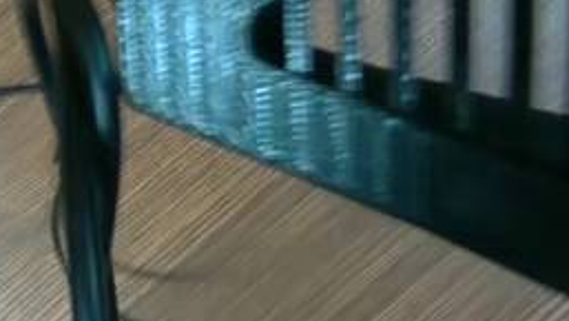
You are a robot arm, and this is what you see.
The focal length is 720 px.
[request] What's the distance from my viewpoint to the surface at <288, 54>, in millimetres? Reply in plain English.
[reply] Approximately 75mm.
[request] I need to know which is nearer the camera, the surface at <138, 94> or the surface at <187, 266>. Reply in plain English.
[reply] the surface at <138, 94>
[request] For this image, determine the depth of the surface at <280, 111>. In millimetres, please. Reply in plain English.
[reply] About 74mm.
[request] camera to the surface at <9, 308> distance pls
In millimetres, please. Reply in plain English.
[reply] The depth is 311mm.
